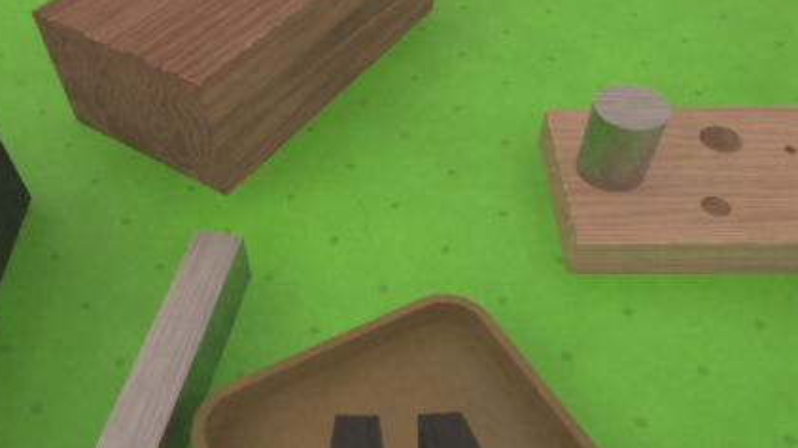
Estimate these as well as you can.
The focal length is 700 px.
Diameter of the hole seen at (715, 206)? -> 11 mm.
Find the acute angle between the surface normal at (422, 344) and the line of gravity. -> 0°.
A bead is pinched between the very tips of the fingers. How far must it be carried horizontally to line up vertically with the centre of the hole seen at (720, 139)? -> 231 mm.
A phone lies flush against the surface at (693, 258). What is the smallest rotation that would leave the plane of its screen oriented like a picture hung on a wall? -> 0°.
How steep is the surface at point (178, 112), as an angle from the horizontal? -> 90°.
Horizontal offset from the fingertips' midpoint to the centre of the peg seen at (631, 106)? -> 187 mm.
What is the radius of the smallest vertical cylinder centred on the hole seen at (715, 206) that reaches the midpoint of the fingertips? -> 191 mm.
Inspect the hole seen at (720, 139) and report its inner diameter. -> 18 mm.
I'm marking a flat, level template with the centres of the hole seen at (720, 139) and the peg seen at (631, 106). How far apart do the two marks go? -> 54 mm.
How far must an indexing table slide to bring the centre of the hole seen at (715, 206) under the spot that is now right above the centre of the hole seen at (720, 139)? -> 43 mm.
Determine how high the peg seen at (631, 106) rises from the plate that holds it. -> 32 mm.
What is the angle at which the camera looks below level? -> 47°.
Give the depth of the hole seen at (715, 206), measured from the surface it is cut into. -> 5 mm.
